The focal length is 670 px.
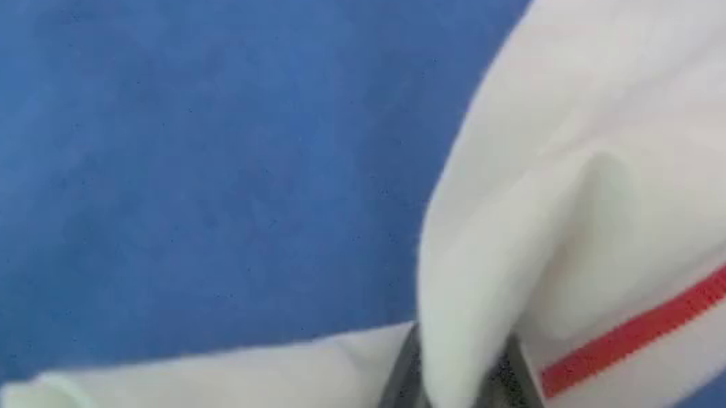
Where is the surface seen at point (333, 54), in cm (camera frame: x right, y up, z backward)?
(-0.5, 2.8, -12.9)

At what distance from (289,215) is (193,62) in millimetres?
36

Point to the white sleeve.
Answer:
(652, 159)

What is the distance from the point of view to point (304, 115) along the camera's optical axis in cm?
12.4

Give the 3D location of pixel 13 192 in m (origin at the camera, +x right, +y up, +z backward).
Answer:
(-0.056, 0.002, -0.120)

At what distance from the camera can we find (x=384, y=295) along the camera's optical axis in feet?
0.355

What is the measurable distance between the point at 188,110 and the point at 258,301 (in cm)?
3.8

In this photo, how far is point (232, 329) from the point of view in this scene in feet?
0.354

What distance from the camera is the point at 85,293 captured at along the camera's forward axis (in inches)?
4.41

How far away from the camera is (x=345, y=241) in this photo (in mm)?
113

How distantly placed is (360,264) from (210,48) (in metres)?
0.051

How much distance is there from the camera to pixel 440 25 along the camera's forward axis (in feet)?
0.428

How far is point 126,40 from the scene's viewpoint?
134 mm

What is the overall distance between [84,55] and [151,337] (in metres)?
0.056

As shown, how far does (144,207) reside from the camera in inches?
4.65
